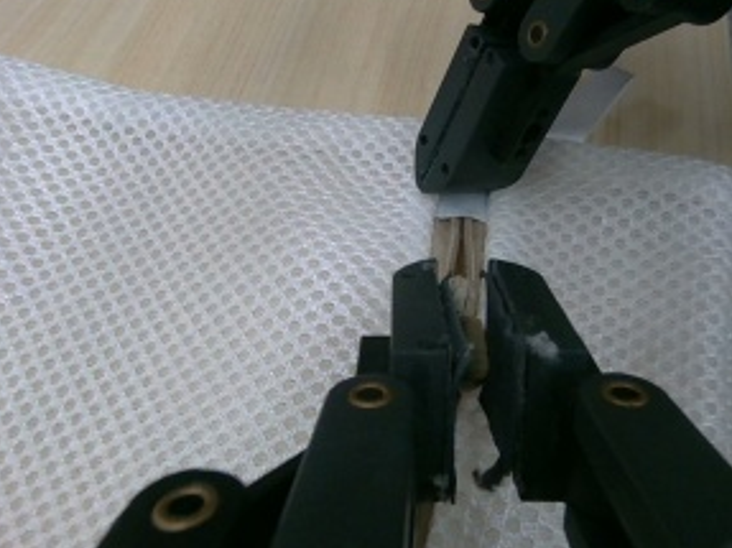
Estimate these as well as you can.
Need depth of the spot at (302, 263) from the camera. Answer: ~5.3 in
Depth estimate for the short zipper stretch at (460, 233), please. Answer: ~5.3 in
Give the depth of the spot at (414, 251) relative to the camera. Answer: ~5.3 in
